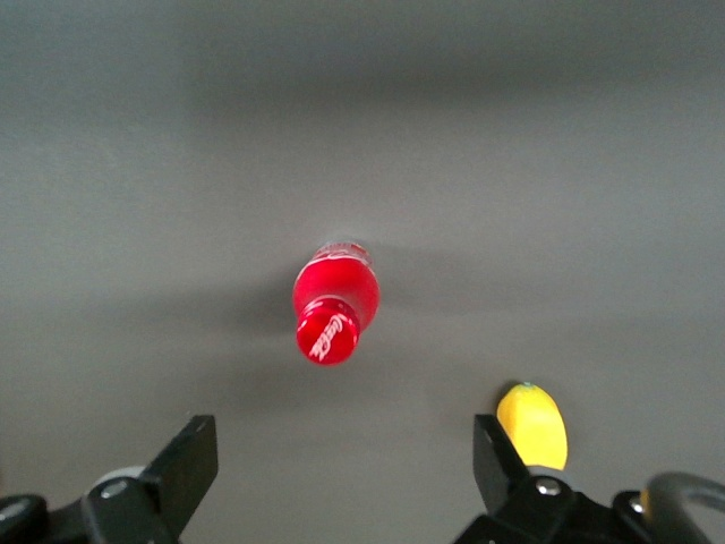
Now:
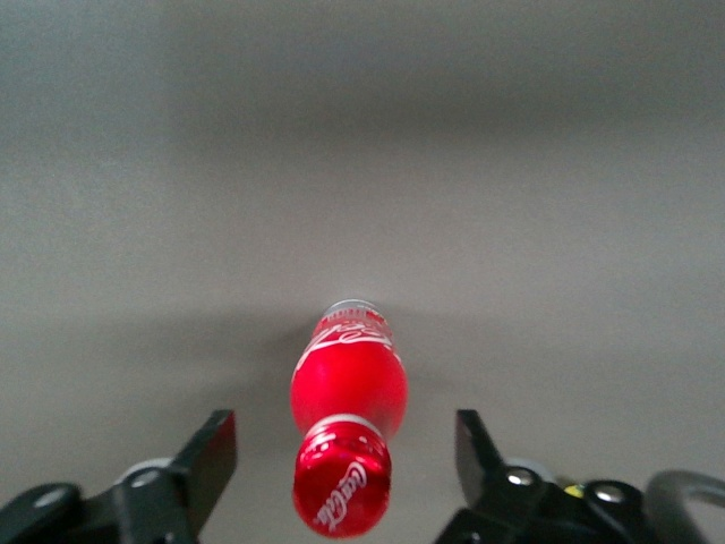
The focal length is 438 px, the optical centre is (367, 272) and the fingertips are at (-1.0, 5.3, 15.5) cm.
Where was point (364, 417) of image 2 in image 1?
[342, 296]
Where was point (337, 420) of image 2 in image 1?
[324, 298]
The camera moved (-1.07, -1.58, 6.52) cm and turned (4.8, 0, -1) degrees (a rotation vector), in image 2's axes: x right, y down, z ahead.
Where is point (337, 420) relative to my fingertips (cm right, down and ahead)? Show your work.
Same point in image 1: (324, 298)
Lens distortion: small
Without the rotation = (324, 298) rotated by (-4.8, 0, 1) degrees = (323, 334)
Shift in y = 334 - 420 = -86 px
Pixels from centre = 334 - 272 = 62 px
Depth = (focal length * move down - pixels from centre * move ahead) / shift = (438 * (-1.58) - 62 * 6.52) / (-86) = (-692.04 - 404.24) / (-86) = -1096.28 / (-86) = 12.7 cm
Right of the camera = (x - centre x) * depth / focal length = (337 - 367) * 12.7 / 438 = -0.9 cm
Down from the camera = (y - centre y) * depth / focal length = (420 - 272) * 12.7 / 438 = 4.3 cm
From the fingertips = (right, down, depth) - fingertips = (-0.9, 4.3, 12.7) - (-1.0, 5.3, 15.5) = (0.1, -1.0, -2.8) cm
Between the fingers? maybe
